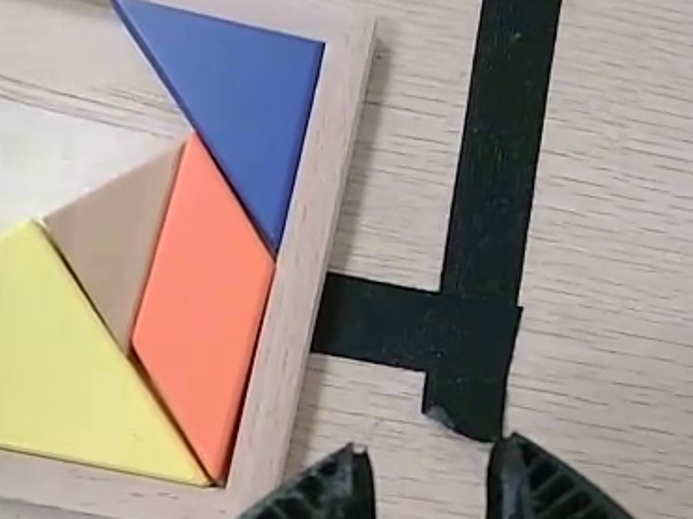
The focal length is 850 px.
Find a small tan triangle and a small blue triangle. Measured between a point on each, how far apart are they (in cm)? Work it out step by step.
Small tan triangle: pixel (107, 232), depth ≈ 18.4 cm
Small blue triangle: pixel (240, 81), depth ≈ 19.0 cm
Offset in the image plane ≈ 4.4 cm
Depth offset = 19.0 - 18.4 = 0.6 cm
Distance = sqrt(offset in the image plane^2 + depth offset^2) = sqrt(4.4^2 + 0.6^2) = 4.4 cm
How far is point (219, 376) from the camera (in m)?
0.184
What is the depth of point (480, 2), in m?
0.203
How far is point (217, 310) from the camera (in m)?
0.185
